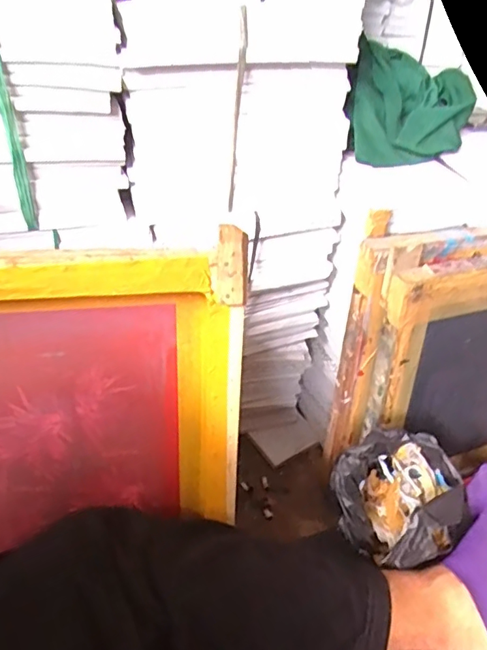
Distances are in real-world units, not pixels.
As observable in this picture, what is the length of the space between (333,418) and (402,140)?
0.420 metres

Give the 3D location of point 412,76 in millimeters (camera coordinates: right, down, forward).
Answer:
(250, -365, 739)

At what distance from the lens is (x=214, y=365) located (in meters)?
0.520

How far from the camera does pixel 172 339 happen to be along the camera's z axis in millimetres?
544

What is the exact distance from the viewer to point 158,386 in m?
0.561

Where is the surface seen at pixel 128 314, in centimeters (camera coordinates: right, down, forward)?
(-11.6, -1.1, 51.8)

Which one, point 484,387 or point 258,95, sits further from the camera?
point 484,387

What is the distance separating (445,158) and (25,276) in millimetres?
582

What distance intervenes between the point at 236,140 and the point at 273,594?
52.2cm

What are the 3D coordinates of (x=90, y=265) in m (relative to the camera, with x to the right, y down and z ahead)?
(-0.136, -0.053, 0.459)

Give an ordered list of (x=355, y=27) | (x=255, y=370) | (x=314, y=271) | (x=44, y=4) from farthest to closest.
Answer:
1. (x=255, y=370)
2. (x=314, y=271)
3. (x=355, y=27)
4. (x=44, y=4)

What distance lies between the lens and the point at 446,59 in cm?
85.4

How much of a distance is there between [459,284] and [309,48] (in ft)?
1.144

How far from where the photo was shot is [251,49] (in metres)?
0.584

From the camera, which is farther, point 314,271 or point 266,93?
point 314,271

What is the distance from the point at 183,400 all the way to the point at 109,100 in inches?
13.76

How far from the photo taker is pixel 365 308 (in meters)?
0.688

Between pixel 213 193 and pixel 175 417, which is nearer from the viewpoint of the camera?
pixel 175 417

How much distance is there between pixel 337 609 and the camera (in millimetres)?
558

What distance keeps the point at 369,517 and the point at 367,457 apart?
7.9cm

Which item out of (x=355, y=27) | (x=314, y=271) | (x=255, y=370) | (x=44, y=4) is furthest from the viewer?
(x=255, y=370)

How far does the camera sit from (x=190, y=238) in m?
0.701

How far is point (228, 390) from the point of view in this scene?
1.734 ft
